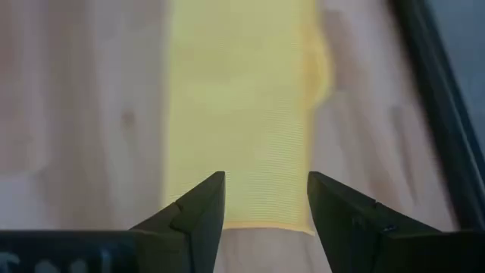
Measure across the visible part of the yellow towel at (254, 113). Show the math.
Physical span ≈ 13.0 cm
Opposite edges: (169, 109), (311, 116)
Span in the image = √((311 - 169)² + (116 - 109)²) = 142 px
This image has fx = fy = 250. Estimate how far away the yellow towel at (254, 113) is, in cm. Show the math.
Depth = focal length × physical span / span in the image = 250 × 13.0 / 142 = 22.9 cm
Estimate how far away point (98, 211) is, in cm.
17.8
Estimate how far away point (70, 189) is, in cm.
17.6
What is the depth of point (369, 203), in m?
0.073
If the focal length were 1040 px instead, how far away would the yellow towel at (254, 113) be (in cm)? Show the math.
Depth = focal length × physical span / span in the image = 1040 × 13.0 / 142 = 95.2 cm
